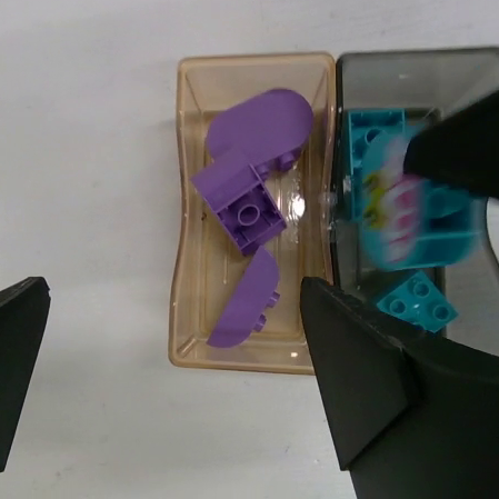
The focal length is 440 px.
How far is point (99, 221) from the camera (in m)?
0.296
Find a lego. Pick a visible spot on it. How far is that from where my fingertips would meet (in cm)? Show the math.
Where the fingertips would meet: pixel (170, 286), depth: about 14.9 cm
Lego: pixel (230, 185), depth: about 23.2 cm
Forward = object depth - fingertip depth = 23.2 - 14.9 = 8.3 cm
Right of the fingertips: about 2.9 cm
Down from the fingertips: about -4.5 cm
Straight-line distance = sqrt(forward^2 + right^2 + down^2) = sqrt(8.3^2 + 2.9^2 + (-4.5)^2) = 9.9 cm
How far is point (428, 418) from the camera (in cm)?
7.1
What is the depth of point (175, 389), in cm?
27.7
